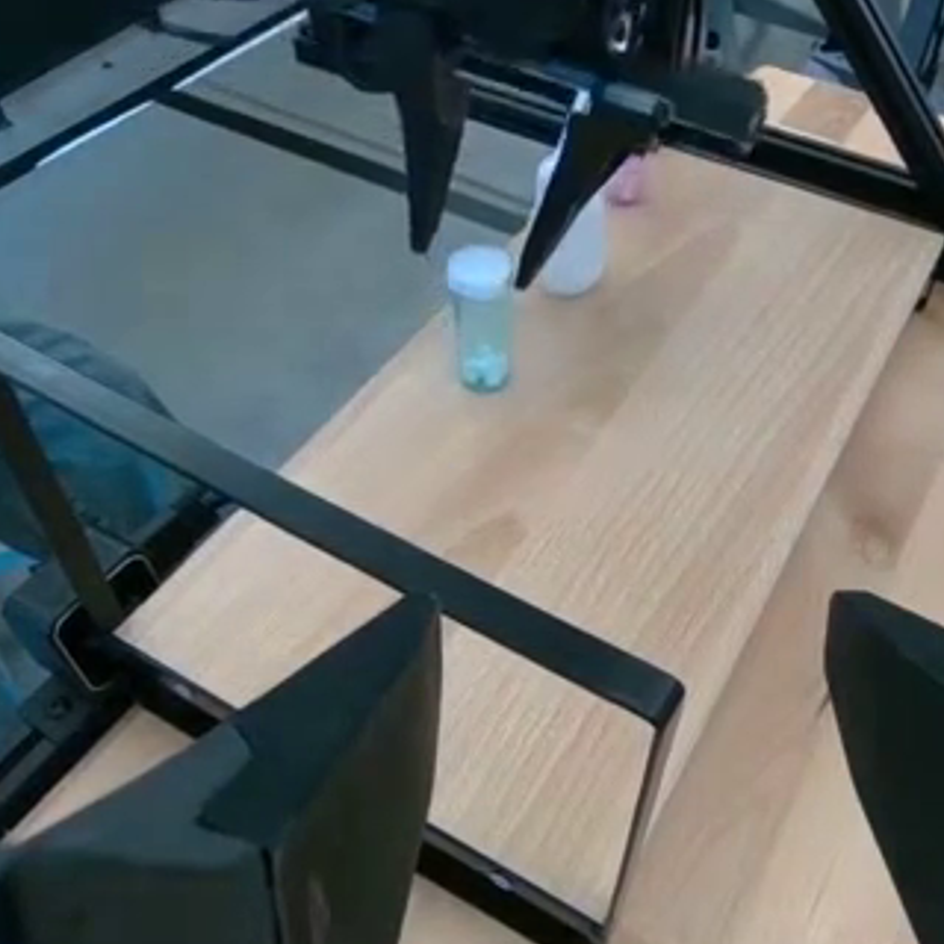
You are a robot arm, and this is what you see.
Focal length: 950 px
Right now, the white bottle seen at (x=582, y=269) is 38 cm from the gripper tips.
